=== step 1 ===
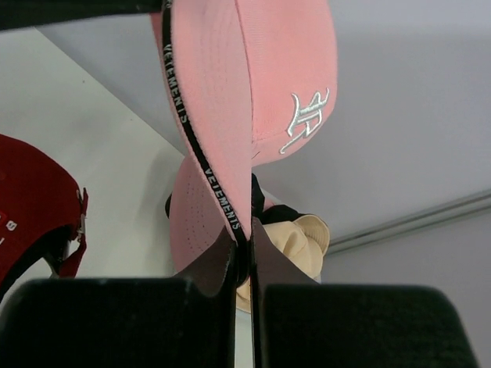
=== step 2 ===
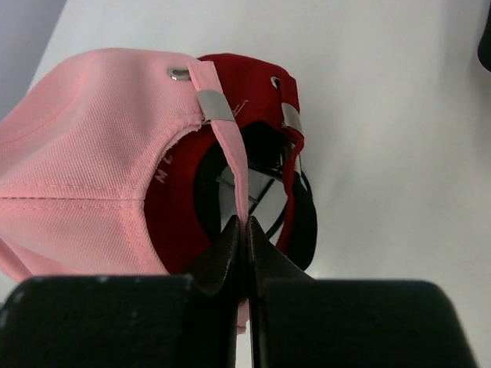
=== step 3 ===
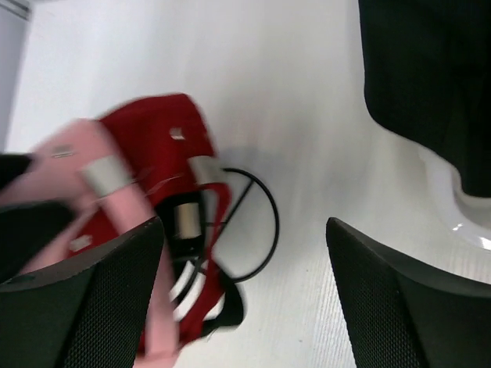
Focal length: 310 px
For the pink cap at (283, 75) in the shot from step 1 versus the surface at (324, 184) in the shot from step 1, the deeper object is the surface at (324, 184) in the shot from step 1.
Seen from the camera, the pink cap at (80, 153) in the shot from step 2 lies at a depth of 12.8 cm.
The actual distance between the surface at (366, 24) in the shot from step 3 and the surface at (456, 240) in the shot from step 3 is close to 21.1 cm.
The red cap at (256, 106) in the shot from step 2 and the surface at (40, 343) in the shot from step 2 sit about 17.9 cm from each other.
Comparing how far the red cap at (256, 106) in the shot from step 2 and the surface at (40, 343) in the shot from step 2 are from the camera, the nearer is the surface at (40, 343) in the shot from step 2.
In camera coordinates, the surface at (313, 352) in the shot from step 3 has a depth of 33.1 cm.
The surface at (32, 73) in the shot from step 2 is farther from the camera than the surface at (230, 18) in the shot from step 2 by 17.0 cm.
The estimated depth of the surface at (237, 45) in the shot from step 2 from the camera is 46.3 cm.
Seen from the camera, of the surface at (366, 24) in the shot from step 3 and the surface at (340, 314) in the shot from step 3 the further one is the surface at (340, 314) in the shot from step 3.
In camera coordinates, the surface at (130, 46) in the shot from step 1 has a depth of 53.2 cm.
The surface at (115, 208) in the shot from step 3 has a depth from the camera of 15.2 cm.
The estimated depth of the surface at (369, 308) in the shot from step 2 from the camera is 3.3 cm.
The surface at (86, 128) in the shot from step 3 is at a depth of 17.0 cm.
